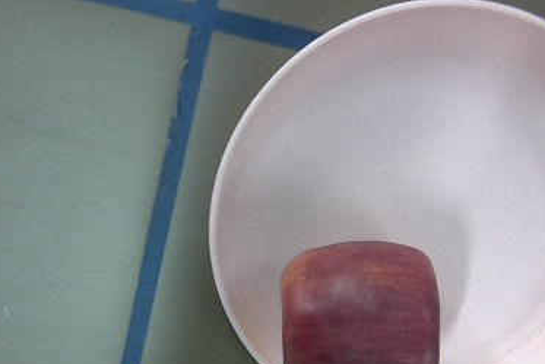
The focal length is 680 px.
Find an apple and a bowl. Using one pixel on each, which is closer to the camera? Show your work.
Apple: pixel (358, 297), depth ≈ 26.6 cm
Bowl: pixel (449, 127), depth ≈ 31.5 cm
Depths: 26.6 < 31.5
Closer to the camera: apple
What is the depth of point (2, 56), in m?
0.315
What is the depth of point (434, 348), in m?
0.268
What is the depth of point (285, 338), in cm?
28.1
